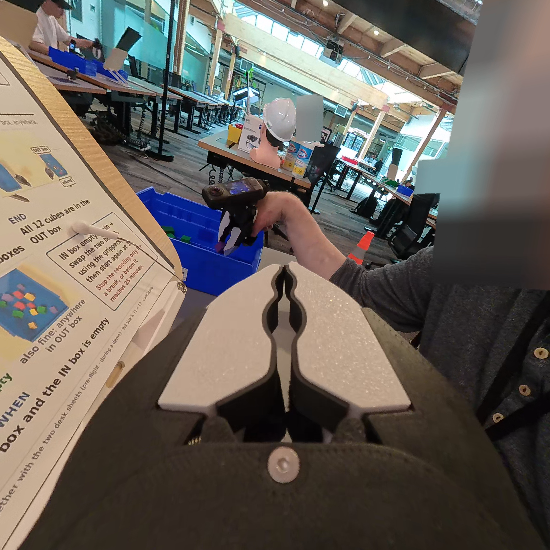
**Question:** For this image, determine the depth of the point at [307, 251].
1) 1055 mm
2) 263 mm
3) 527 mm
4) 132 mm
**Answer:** 3) 527 mm

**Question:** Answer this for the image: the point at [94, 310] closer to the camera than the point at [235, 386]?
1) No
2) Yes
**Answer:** 1) No

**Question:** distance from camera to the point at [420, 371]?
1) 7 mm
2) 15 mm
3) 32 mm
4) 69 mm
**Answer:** 4) 69 mm

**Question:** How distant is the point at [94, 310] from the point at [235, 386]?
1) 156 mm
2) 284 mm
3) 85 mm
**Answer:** 1) 156 mm

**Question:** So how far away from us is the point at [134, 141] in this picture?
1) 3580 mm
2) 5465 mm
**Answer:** 1) 3580 mm

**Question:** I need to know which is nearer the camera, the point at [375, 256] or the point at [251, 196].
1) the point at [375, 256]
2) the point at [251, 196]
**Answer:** 2) the point at [251, 196]

